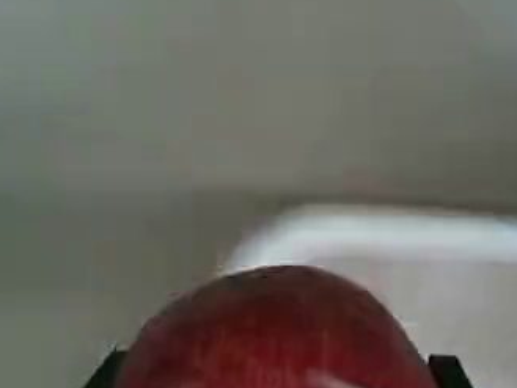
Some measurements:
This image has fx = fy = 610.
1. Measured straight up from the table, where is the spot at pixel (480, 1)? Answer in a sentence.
It's 0.0 centimetres up.
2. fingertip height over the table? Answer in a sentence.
I'd estimate 25.9 centimetres.
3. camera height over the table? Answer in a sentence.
The camera is at 40.5 centimetres.
